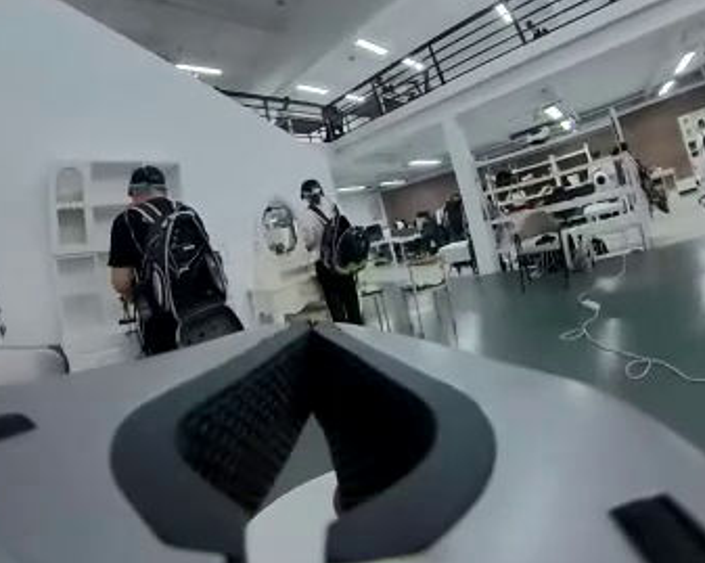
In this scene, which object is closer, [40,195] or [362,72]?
[40,195]

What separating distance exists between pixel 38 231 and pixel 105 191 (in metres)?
0.582

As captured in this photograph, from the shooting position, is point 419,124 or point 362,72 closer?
point 419,124

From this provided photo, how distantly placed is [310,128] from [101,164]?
5623mm

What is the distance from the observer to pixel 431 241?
8306mm

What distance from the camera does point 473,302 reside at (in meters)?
3.876

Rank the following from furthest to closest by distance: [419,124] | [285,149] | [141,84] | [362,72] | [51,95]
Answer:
[362,72]
[419,124]
[285,149]
[141,84]
[51,95]

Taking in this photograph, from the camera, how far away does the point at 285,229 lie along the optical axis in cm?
334.5

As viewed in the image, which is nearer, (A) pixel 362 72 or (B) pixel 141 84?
(B) pixel 141 84

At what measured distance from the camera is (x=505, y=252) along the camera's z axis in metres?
4.726

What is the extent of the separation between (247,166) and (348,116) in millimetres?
4211

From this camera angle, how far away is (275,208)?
323.4 centimetres

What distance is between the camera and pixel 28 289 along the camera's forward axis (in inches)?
62.77

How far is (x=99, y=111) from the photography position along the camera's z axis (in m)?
1.838

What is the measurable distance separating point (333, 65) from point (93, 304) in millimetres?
8423

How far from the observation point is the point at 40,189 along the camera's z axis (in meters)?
1.595

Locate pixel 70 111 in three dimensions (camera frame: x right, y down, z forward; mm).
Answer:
(-2244, -1170, 1663)

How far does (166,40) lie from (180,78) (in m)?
5.315

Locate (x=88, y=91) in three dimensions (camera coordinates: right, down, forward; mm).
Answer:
(-2199, -1419, 1746)

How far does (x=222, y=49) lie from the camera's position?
242.92 inches

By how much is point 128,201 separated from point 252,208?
1220mm

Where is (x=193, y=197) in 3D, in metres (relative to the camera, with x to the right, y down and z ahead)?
(-1.403, -0.677, 2.510)

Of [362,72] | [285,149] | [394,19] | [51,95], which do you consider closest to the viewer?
[51,95]
